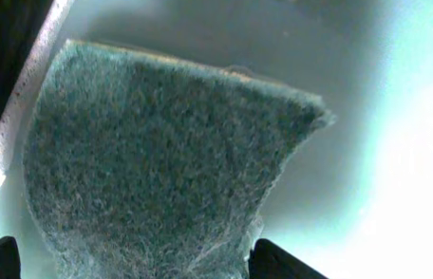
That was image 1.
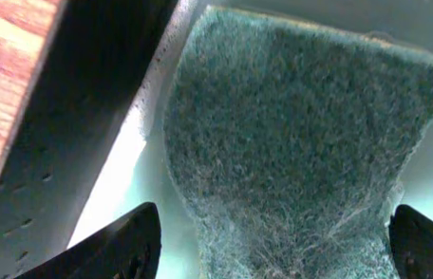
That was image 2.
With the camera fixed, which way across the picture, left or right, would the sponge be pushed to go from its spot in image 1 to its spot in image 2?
right

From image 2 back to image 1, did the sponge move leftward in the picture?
yes

